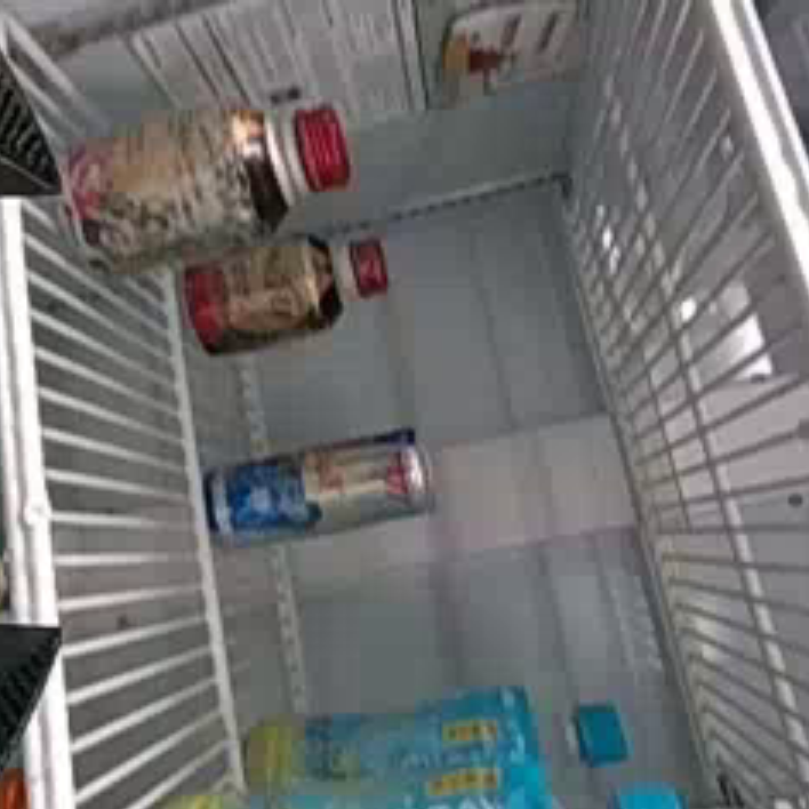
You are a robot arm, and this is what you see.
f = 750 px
Is the can at [351, 485] more than 3 cm in width? (Y/N) Y
What's the camera depth reading for the red-capped bottle at [265, 296]? Answer in a sentence. Its depth is about 46.3 cm.
What's the straight distance from the can at [351, 485] over to the red-capped bottle at [265, 296]? Tell me briefly. Looks like 13.2 cm.
Report the depth value at the can at [351, 485]. Answer in a sentence. It's about 42.0 cm away.
